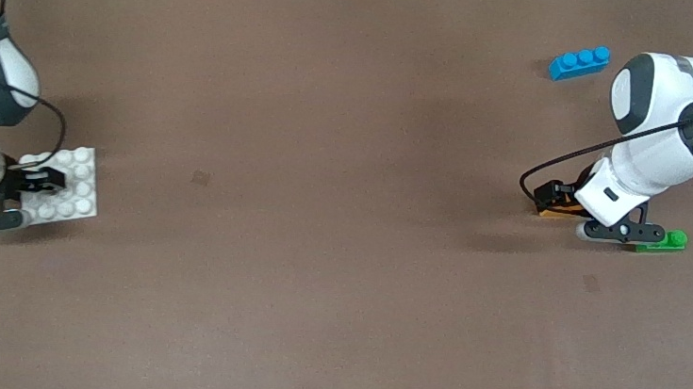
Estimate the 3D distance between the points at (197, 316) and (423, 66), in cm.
62.5
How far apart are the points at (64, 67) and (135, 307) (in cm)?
48.5
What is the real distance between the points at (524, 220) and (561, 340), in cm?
20.6
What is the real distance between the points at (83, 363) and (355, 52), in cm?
73.8
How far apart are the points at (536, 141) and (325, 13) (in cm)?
47.0
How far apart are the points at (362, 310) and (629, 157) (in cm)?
47.1
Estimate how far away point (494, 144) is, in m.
1.13
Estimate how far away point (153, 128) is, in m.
1.14
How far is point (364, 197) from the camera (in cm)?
109.6
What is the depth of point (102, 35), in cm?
120.5
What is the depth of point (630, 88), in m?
0.79
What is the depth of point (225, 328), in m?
1.03
